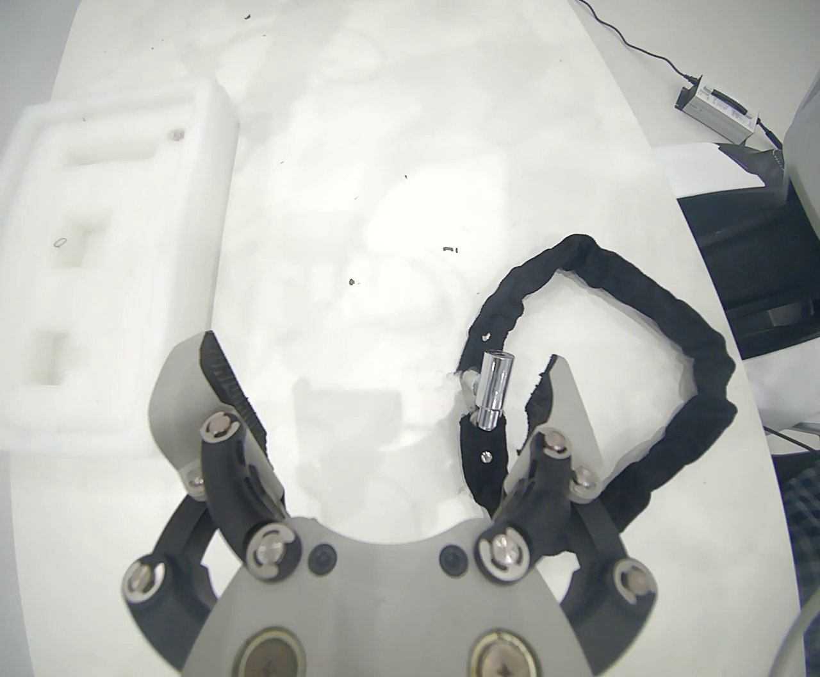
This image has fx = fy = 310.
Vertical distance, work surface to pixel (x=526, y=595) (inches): 6
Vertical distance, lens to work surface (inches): 9
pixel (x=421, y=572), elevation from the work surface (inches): 6
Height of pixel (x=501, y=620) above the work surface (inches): 7
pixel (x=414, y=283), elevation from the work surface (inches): 0
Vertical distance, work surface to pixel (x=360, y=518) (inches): 0
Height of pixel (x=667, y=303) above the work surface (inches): 1
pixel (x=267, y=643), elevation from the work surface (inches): 7
